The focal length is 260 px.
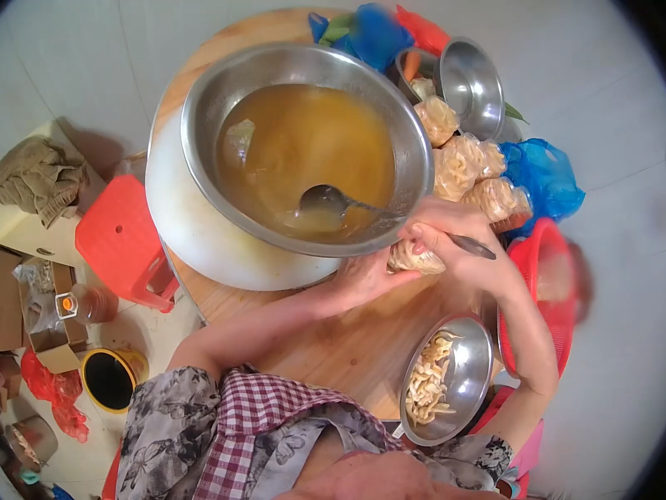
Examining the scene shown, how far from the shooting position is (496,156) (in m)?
0.489

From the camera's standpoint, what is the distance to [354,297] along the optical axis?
0.372 m

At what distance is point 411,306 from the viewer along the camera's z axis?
0.492 meters

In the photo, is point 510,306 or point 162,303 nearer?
point 510,306

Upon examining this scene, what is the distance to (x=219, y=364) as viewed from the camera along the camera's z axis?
0.301m

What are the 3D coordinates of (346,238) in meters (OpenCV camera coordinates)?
(0.021, -0.017, 0.384)

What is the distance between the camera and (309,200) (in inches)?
14.04

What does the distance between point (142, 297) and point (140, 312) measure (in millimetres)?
411

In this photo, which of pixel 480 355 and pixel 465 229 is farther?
pixel 480 355

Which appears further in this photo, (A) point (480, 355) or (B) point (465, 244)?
(A) point (480, 355)

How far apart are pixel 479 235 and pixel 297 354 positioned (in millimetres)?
325

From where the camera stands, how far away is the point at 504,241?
65.1cm

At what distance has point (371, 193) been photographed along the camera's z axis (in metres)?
0.439

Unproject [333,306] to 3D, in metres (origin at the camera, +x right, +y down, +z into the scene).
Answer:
(0.001, 0.081, 0.364)

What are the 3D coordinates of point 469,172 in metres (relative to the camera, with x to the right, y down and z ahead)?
(0.263, -0.147, 0.424)

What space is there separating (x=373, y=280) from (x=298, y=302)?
0.372 ft

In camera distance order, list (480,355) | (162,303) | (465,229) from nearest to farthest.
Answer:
(465,229)
(480,355)
(162,303)

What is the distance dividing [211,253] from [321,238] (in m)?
0.166

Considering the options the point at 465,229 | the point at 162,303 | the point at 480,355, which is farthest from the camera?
the point at 162,303

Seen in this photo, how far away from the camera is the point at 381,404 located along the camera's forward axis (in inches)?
16.91

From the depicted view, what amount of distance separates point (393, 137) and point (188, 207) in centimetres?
37.9

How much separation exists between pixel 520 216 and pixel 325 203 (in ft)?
1.683

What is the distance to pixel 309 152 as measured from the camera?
0.397 m
